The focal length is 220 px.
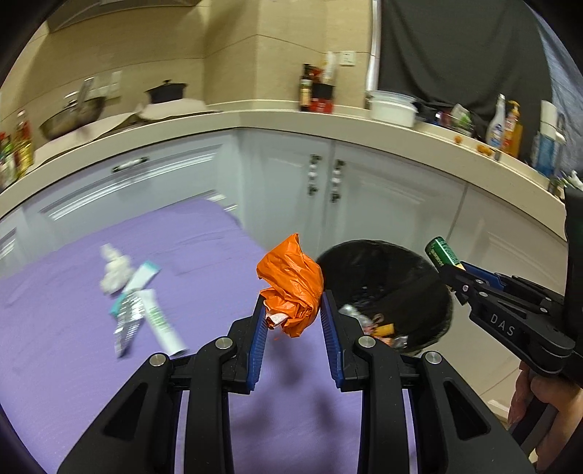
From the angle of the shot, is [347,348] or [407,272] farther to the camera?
[407,272]

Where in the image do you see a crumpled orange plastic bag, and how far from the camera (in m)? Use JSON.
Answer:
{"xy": [291, 284], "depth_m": 0.120}

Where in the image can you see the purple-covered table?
(73,346)

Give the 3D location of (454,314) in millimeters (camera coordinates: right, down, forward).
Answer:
(418, 180, 457)

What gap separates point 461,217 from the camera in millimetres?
381

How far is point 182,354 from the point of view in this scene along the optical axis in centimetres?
16.9

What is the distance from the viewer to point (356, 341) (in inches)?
3.03

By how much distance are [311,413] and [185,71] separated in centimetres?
143.2

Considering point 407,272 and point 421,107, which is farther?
point 421,107

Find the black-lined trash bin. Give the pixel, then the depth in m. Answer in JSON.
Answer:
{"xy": [386, 292], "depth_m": 0.478}

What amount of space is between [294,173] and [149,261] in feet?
1.641

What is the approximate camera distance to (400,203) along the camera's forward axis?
47.5cm

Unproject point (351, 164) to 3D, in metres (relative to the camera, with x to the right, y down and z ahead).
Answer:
(0.140, -0.201, 0.521)

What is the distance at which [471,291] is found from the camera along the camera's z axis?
129 mm

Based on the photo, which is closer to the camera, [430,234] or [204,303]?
[204,303]

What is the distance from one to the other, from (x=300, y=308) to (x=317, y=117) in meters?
0.521

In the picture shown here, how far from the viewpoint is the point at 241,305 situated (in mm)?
226

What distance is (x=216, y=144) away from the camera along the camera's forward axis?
69.8cm

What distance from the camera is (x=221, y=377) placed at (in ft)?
0.203

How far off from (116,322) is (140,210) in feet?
1.729
